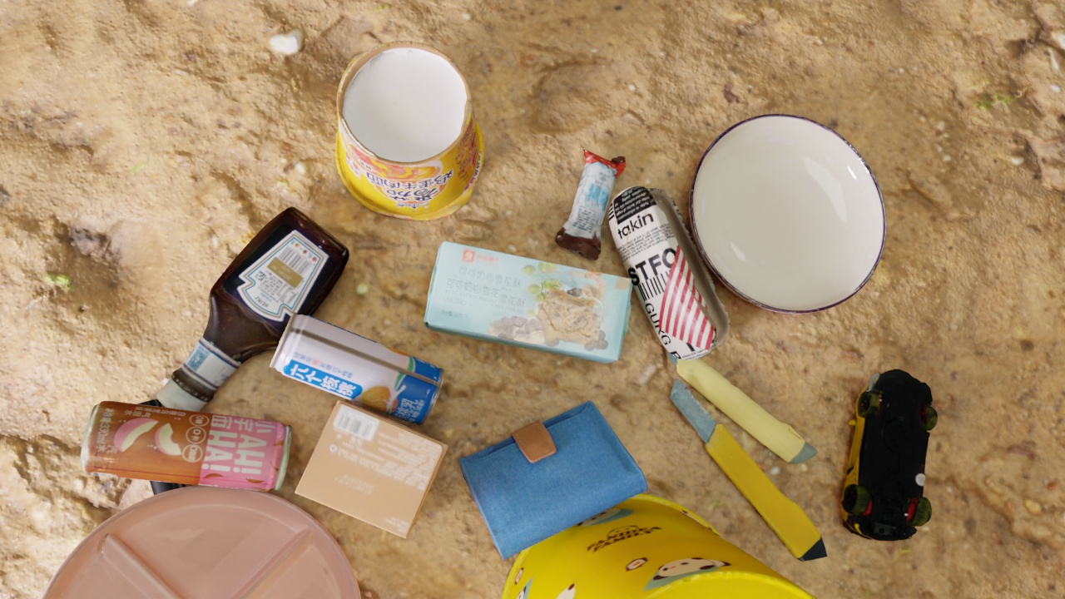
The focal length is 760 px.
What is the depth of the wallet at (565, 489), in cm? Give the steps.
Opposite edges: (480, 512), (623, 444)
Actual span across the view ≈ 13.2 cm
Span in pixels = √((623 - 480)² + (512 - 444)²) = 158 px
Depth = focal length · actual span / span in pixels = 760 · 13.2 / 158 = 63.5 cm
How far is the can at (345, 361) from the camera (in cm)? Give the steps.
Opposite edges: (280, 339), (436, 399)
Actual span across the view ≈ 13.9 cm
Span in pixels = √((436 - 280)² + (399 - 339)²) = 167 px
Depth = focal length · actual span / span in pixels = 760 · 13.9 / 167 = 63.3 cm
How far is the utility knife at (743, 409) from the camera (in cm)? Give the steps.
Opposite edges: (670, 355), (810, 459)
Actual span across the view ≈ 15.9 cm
Span in pixels = √((810 - 670)² + (459 - 355)²) = 174 px
Depth = focal length · actual span / span in pixels = 760 · 15.9 / 174 = 69.4 cm
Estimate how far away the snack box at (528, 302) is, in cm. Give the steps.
Opposite edges: (429, 283), (628, 323)
Actual span across the view ≈ 17.9 cm
Span in pixels = √((628 - 429)² + (323 - 283)²) = 203 px
Depth = focal length · actual span / span in pixels = 760 · 17.9 / 203 = 67.0 cm
